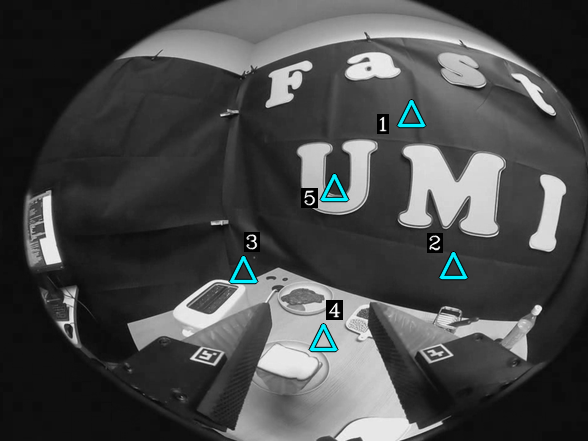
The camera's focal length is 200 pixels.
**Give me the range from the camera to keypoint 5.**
about 725 millimeters

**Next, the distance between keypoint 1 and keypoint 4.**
about 836 millimeters

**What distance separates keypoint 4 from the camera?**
about 476 millimeters

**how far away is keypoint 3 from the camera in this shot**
about 1187 millimeters

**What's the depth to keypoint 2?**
about 476 millimeters

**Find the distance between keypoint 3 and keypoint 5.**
about 816 millimeters

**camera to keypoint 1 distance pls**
about 473 millimeters

